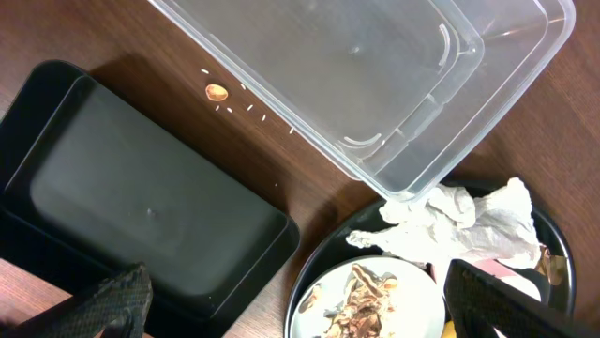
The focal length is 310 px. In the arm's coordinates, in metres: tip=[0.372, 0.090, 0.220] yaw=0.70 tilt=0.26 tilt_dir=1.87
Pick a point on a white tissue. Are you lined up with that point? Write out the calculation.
White tissue: at (455, 225)
Where the gripper would land: (277, 154)
Offset right in the image ≈ 0.183 m
Offset up in the image ≈ -0.071 m
Image right, in the arm's axes = (cos(yaw), sin(yaw)) = (cos(0.70), sin(0.70)) = (0.765, 0.644)
Image up, in the arm's axes = (-sin(yaw), cos(yaw)) = (-0.644, 0.765)
Move = offset right * image right + offset up * image up = 0.183 * (0.765, 0.644) + (-0.071) * (-0.644, 0.765) = (0.186, 0.064) m
New position = tip + move = (0.372, 0.090) + (0.186, 0.064) = (0.558, 0.154) m
Length of the move = sqrt(0.186^2 + 0.064^2) = 0.197 m
Lined up (within 0.02 m)? 0.197 >= 0.02, so no
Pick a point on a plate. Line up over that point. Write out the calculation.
Plate: at (419, 299)
Where the gripper would land: (277, 154)
Offset right in the image ≈ 0.167 m
Offset up in the image ≈ -0.176 m
Image right, in the arm's axes = (cos(yaw), sin(yaw)) = (cos(0.70), sin(0.70)) = (0.765, 0.644)
Image up, in the arm's axes = (-sin(yaw), cos(yaw)) = (-0.644, 0.765)
Move = offset right * image right + offset up * image up = 0.167 * (0.765, 0.644) + (-0.176) * (-0.644, 0.765) = (0.241, -0.027) m
New position = tip + move = (0.372, 0.090) + (0.241, -0.027) = (0.613, 0.063) m
Length of the move = sqrt(0.241^2 + (-0.027)^2) = 0.243 m
Already lined up (within 0.02 m)? 0.243 >= 0.02, so no
